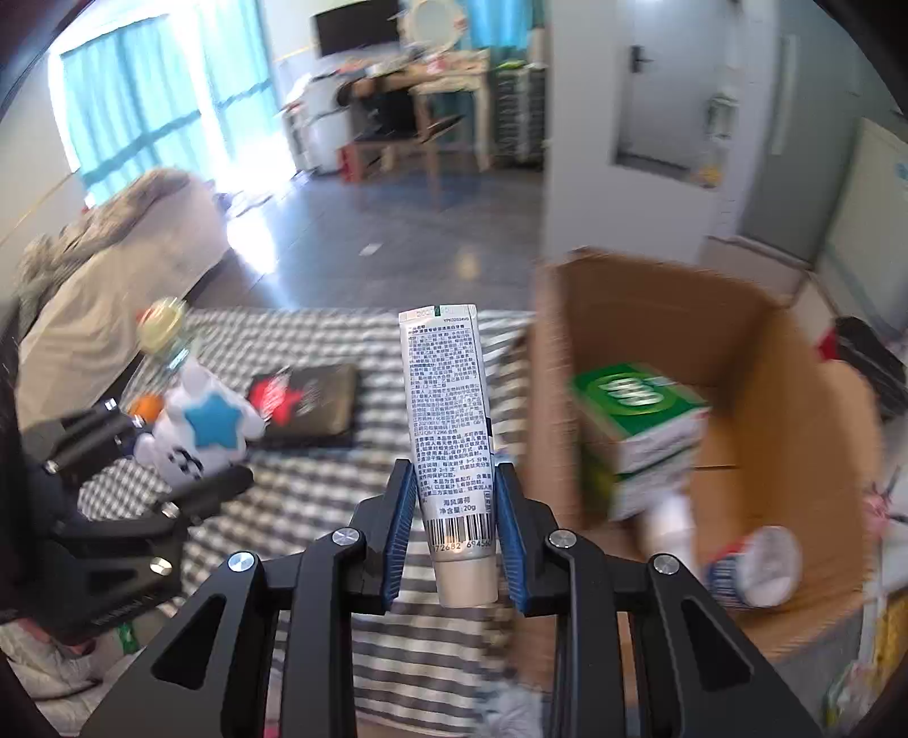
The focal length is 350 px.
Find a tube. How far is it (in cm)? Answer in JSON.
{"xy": [440, 336], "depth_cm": 13.4}
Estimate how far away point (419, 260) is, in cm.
137.8
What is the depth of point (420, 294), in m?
1.233
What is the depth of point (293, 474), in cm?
27.8
